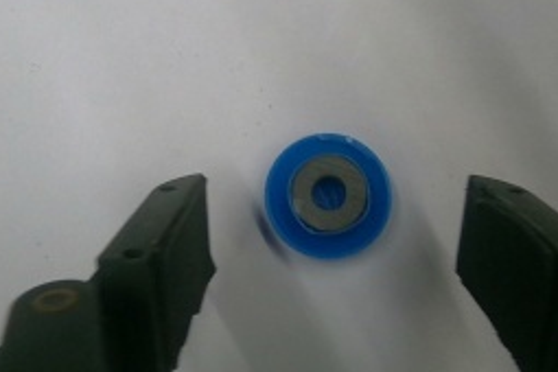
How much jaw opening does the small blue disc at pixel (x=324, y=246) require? 1.1 inches
